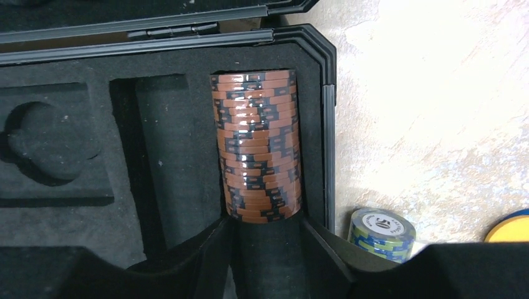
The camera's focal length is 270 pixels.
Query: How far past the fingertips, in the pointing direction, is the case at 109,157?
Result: 22 mm
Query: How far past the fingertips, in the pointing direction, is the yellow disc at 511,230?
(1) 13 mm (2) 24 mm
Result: 1
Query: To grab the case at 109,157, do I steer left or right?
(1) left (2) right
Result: 1
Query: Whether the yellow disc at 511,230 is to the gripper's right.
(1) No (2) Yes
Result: 2
